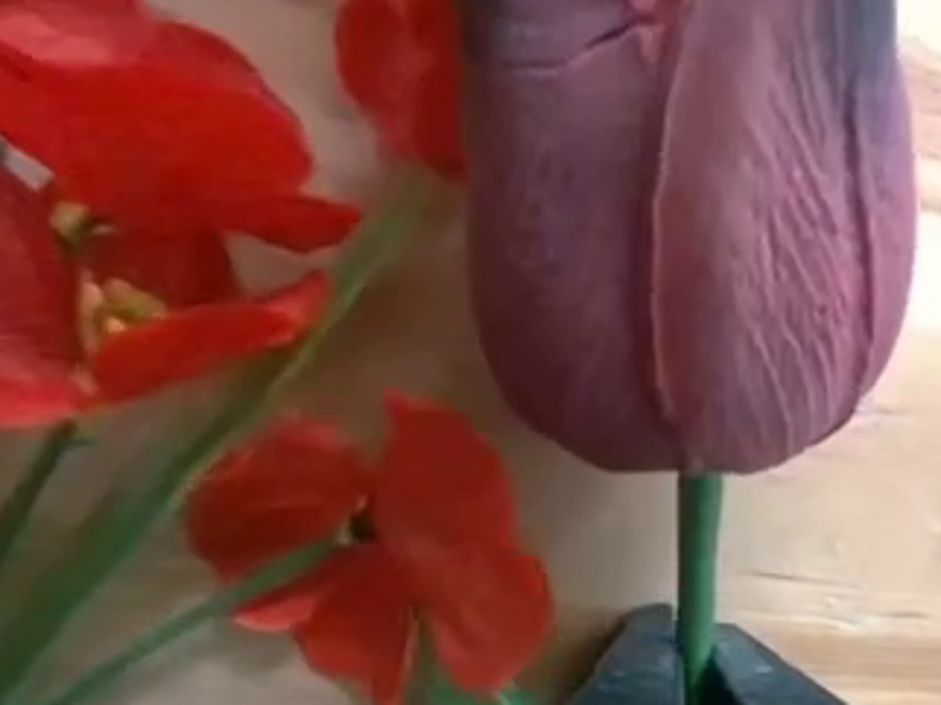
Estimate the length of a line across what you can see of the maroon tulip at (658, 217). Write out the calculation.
Real size ≈ 3.8 cm
Edge pixels: (471, 217), (913, 217)
Size in the image = 913 - 471 = 442 px
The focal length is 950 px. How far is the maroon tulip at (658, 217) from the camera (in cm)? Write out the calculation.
Distance = focal length × real size / size in the image = 950 × 3.8 / 442 = 8.2 cm
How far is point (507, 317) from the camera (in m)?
0.081
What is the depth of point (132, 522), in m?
0.088
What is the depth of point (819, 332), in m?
0.082
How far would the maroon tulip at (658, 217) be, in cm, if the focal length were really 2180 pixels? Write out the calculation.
Distance = focal length × real size / size in the image = 2180 × 3.8 / 442 = 18.7 cm
